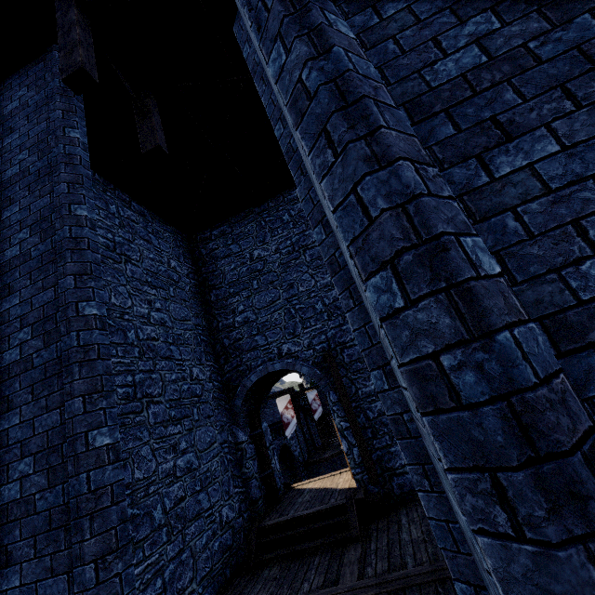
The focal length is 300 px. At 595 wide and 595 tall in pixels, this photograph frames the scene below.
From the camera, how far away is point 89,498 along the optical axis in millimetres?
2873

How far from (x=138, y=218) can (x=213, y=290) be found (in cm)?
320

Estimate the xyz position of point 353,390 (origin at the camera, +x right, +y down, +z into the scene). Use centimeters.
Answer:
(158, 260, 836)

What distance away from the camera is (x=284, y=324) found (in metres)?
9.40

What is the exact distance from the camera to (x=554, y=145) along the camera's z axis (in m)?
1.58

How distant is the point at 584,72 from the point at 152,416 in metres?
7.49

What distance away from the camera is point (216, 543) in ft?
21.4

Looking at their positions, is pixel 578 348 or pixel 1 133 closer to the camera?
pixel 578 348

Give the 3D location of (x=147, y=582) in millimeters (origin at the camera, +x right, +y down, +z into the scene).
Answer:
(-2417, 4587, 4789)

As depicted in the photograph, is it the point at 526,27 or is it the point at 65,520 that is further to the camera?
the point at 65,520

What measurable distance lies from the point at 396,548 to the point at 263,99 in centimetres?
762

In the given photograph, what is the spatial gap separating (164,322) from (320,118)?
295 inches

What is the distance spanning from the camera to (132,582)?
111 inches

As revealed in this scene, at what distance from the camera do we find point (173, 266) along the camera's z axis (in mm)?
9359

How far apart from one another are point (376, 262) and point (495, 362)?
0.54m

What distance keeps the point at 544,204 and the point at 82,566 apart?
4490 millimetres

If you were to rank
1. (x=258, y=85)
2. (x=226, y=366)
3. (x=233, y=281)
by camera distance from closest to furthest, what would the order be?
1. (x=258, y=85)
2. (x=226, y=366)
3. (x=233, y=281)

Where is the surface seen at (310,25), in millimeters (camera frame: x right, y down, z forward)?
(65, -1413, 1546)

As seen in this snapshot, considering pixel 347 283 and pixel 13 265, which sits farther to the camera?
pixel 13 265

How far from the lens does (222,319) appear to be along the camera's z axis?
10.1 meters

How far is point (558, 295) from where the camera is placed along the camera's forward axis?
1.41 m

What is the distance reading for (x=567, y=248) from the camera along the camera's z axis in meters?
1.45

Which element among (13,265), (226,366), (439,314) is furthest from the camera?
(226,366)
